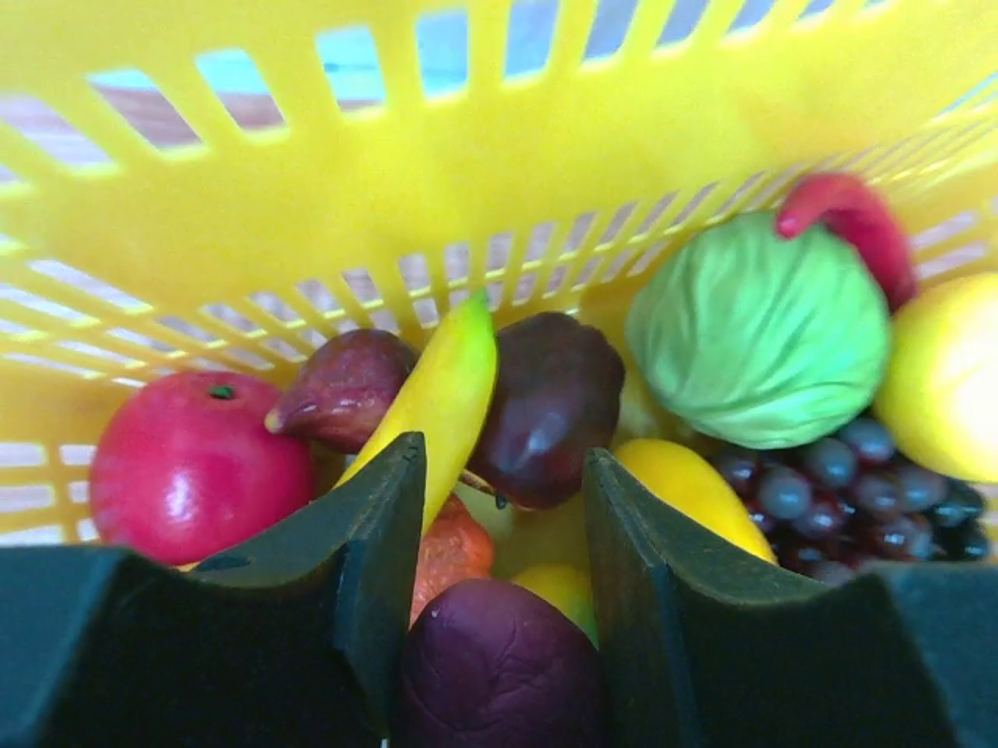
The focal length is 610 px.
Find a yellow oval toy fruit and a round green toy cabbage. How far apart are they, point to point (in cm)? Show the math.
Yellow oval toy fruit: at (937, 398), depth ~ 22.0 cm
Round green toy cabbage: at (760, 331), depth ~ 21.8 cm
Difference across the image ~ 7.1 cm
Depth difference = 22.0 - 21.8 = 0.2 cm
Total distance = sqrt(difference across the image**2 + depth difference**2) = sqrt(7.1**2 + 0.2**2) = 7.1 cm
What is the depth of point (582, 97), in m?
0.130
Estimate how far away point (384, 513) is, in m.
0.101
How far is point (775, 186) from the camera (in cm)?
22.1
